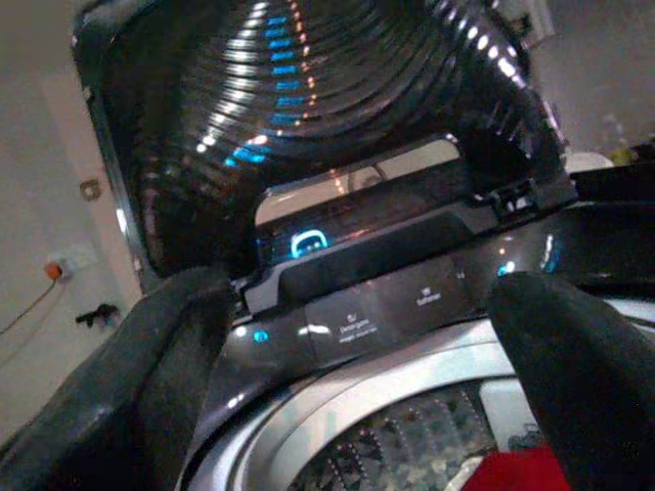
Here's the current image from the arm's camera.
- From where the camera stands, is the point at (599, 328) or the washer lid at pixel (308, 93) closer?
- The point at (599, 328) is closer to the camera.
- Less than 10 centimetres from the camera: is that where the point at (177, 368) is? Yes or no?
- Yes.
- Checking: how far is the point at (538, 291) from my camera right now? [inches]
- The point at (538, 291) sits about 3.4 inches away.
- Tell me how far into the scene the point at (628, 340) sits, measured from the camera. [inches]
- Somewhere near 2.6 inches.
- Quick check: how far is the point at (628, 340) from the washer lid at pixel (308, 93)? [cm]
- Close to 38.7 centimetres.
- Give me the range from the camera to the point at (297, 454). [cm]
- That's 43.2 centimetres.
